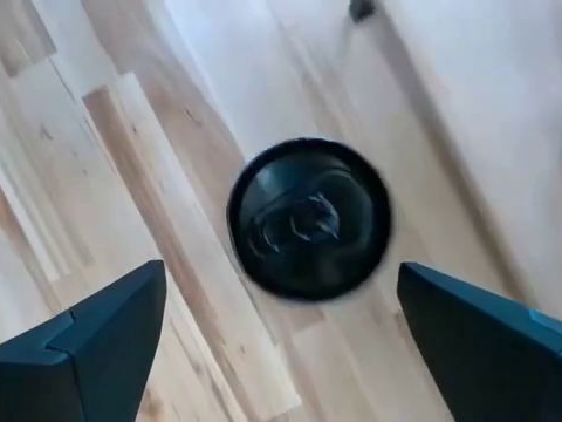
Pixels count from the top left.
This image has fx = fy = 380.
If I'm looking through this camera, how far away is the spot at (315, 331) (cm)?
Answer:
~28.2 cm.
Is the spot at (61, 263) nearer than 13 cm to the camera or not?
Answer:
No.
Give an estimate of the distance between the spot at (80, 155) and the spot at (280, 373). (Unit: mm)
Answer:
~222 mm.
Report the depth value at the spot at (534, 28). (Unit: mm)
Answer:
~233 mm.
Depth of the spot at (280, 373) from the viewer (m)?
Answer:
~0.282 m.
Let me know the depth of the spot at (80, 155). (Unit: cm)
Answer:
~27.6 cm.
